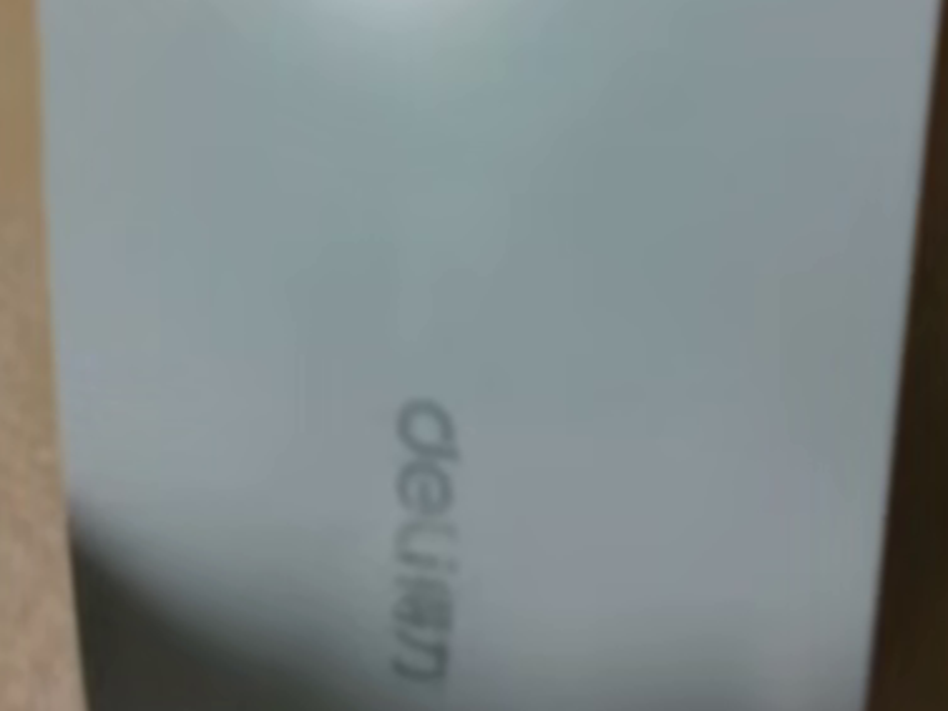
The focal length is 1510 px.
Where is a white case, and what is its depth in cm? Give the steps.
Pixel: (484, 177)
Edges: (46, 153), (921, 153)
Size in the image = 921 - 46 = 875 px
Physical size: about 5.8 cm
Distance from the camera = focal length * physical size / size in the image = 1510 * 5.8 / 875 = 10.0 cm
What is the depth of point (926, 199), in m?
0.117
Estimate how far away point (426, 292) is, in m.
0.101
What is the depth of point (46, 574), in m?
0.154
